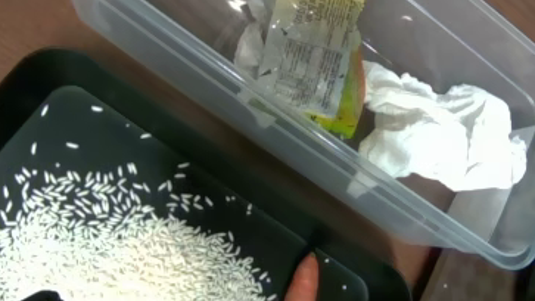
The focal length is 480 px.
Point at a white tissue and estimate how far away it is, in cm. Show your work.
Position in the image: (439, 137)
Endpoints: (376, 118), (525, 152)
Span in the image = √((525 - 376)² + (152 - 118)²) = 153 px
True span ≈ 9.8 cm
Distance from the camera = focal length × true span / span in the image = 480 × 9.8 / 153 = 30.7 cm
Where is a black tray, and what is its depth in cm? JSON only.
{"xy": [59, 80], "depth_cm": 28.7}
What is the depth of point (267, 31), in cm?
28.1
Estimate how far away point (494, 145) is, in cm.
30.6
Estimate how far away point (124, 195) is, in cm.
29.3
